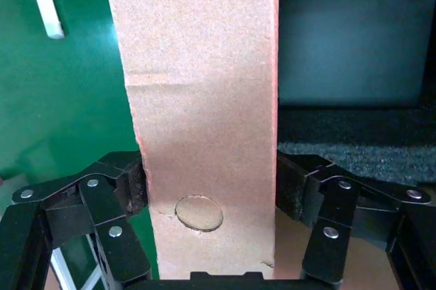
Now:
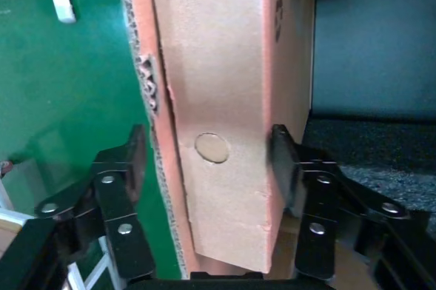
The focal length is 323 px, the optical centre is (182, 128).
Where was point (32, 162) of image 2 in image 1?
[22, 177]
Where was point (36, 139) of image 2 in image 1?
[26, 154]
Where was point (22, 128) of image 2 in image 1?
[12, 143]
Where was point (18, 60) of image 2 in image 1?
[6, 76]
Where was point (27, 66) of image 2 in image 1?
[16, 82]
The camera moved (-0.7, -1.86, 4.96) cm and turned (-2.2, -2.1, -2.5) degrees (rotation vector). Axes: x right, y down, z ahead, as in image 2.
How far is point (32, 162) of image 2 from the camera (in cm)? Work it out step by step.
Same point in image 1: (22, 177)
Lens distortion: small
With the camera's turn undone = (22, 177) rotated by (2.2, 2.1, 2.5) degrees = (36, 157)
Shift in y = 157 - 162 = -5 px, too small to triangulate
Estimated depth ≈ 140.1 cm
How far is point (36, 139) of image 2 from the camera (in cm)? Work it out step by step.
Same point in image 1: (26, 154)
Lens distortion: small
With the camera's turn undone = (26, 154) rotated by (2.2, 2.1, 2.5) degrees = (40, 135)
Shift in x = 40 - 36 = 4 px, too small to triangulate
Estimated depth ≈ 128.6 cm
